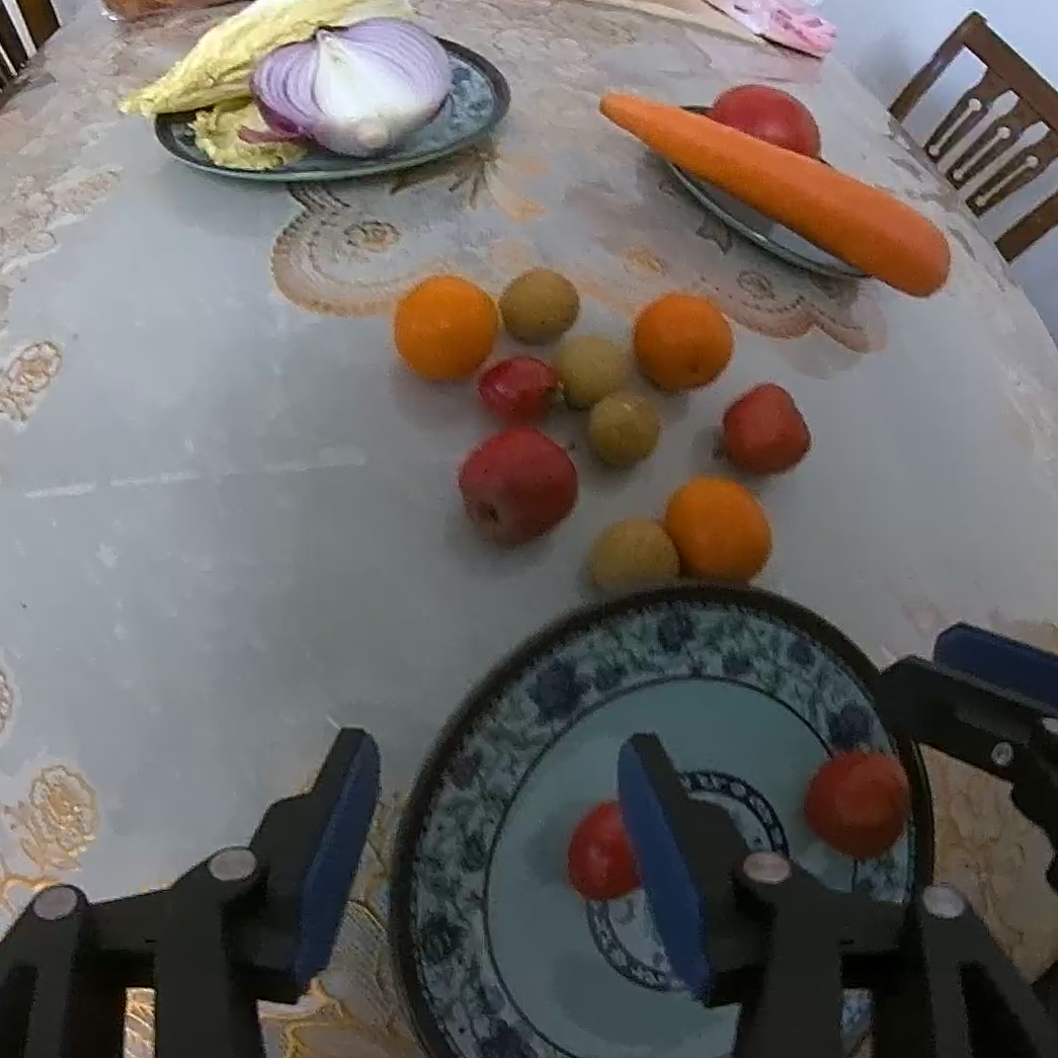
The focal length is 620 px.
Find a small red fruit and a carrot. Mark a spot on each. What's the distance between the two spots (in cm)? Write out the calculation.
Small red fruit: pixel (516, 483), depth ~ 16.4 cm
Carrot: pixel (831, 209), depth ~ 21.1 cm
Difference in the image plane ~ 20.6 cm
Depth difference = 21.1 - 16.4 = 4.7 cm
Distance = sqrt(difference in the image plane**2 + depth difference**2) = sqrt(20.6**2 + 4.7**2) = 21.1 cm
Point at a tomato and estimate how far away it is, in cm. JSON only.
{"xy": [600, 848], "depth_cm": 14.1}
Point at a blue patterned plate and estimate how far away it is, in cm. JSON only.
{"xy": [550, 1008], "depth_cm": 14.2}
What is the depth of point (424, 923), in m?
0.14
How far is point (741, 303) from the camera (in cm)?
24.1
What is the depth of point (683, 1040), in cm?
14.3
